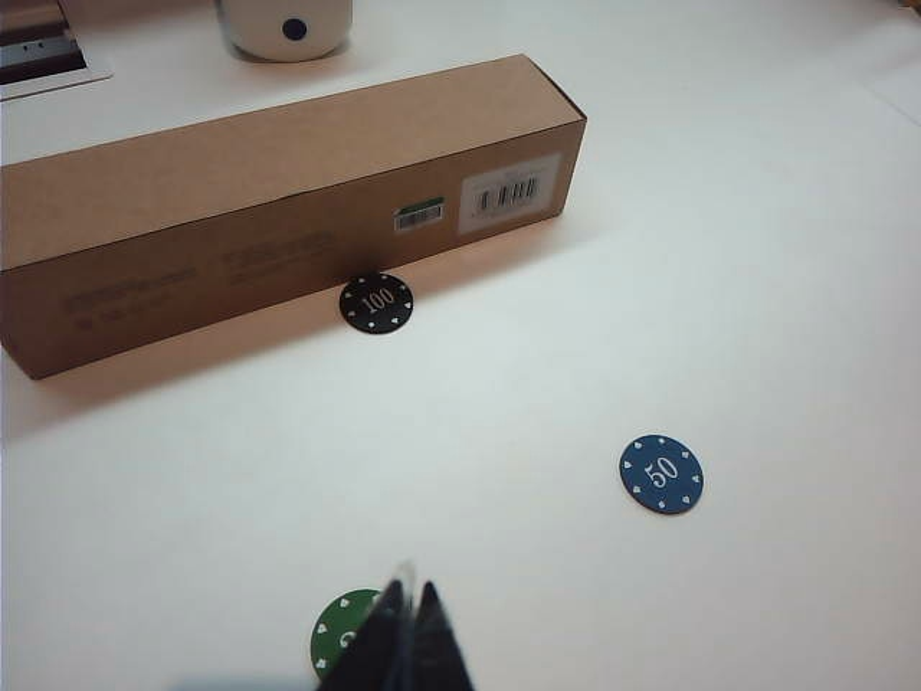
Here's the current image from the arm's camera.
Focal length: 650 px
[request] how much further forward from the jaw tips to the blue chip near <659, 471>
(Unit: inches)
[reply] 6.9 inches forward.
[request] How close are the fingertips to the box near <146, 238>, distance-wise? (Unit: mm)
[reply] Estimated at 235 millimeters.
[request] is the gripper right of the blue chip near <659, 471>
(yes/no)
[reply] No.
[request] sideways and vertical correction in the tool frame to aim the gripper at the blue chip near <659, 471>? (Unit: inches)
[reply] Move the gripper 3.7 inches right and 4.7 inches down.
